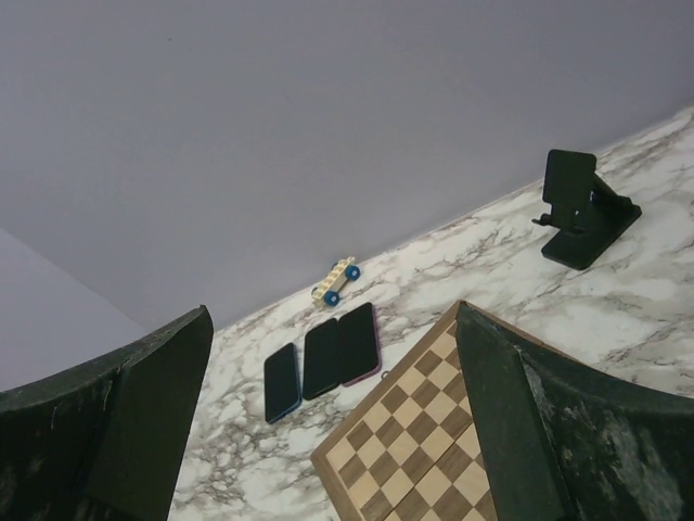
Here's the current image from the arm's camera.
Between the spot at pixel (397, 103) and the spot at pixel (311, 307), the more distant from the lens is the spot at pixel (311, 307).
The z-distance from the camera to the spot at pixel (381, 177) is 73.5 cm.
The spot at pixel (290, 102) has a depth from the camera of 66.3 cm.
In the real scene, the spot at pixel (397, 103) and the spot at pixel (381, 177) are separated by 12.9 cm, point to point.
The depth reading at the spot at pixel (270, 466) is 60.8 cm.
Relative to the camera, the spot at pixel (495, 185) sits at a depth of 72.6 cm.
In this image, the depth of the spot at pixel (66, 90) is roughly 67.7 cm.
